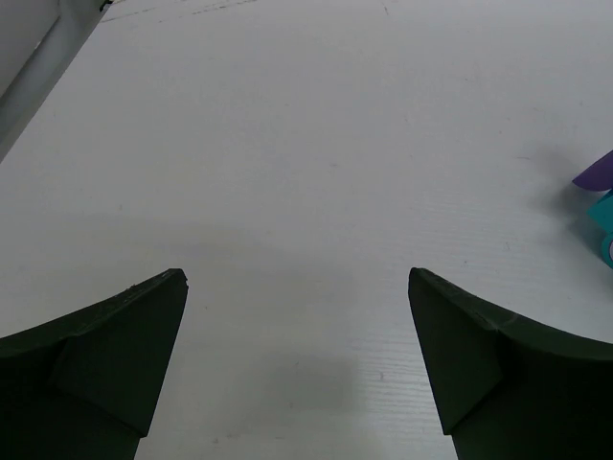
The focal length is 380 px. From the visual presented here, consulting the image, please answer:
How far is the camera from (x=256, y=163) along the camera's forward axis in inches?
11.06

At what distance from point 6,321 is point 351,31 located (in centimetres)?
37.5

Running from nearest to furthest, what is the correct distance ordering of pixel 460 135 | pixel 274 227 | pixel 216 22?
1. pixel 274 227
2. pixel 460 135
3. pixel 216 22

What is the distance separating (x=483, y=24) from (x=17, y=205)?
0.456 meters

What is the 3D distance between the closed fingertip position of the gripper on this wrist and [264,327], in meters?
0.077

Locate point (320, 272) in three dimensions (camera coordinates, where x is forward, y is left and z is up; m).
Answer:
(0.233, -0.007, -0.023)

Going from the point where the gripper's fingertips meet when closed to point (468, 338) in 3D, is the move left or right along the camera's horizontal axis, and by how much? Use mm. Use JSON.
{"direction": "right", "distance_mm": 46}

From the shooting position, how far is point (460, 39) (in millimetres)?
375

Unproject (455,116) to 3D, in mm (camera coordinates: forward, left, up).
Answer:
(313, -123, 100)

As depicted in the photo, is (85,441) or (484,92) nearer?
(85,441)

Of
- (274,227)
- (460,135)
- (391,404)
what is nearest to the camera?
(391,404)

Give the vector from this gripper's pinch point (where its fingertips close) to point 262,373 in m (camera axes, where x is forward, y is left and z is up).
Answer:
(0.051, 0.019, -0.058)

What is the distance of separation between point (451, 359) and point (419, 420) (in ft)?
0.338

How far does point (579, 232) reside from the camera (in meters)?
0.253

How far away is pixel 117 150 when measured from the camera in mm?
286

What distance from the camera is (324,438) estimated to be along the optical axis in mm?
185

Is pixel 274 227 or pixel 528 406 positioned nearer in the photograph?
pixel 528 406

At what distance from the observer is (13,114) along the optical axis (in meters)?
0.376

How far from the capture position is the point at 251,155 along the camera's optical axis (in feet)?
0.935

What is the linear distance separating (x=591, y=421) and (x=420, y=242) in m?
0.193

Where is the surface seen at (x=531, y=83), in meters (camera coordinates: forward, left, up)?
(0.339, -0.203, 0.138)

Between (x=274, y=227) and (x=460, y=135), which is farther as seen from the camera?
(x=460, y=135)

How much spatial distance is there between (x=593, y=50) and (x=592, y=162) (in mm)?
163

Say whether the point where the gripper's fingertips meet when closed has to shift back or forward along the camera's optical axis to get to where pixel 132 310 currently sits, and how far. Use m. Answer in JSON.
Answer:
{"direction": "back", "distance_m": 0.042}

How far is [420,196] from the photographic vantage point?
26.6 centimetres

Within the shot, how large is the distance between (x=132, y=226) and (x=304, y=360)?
144mm

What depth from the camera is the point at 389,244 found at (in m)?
0.245
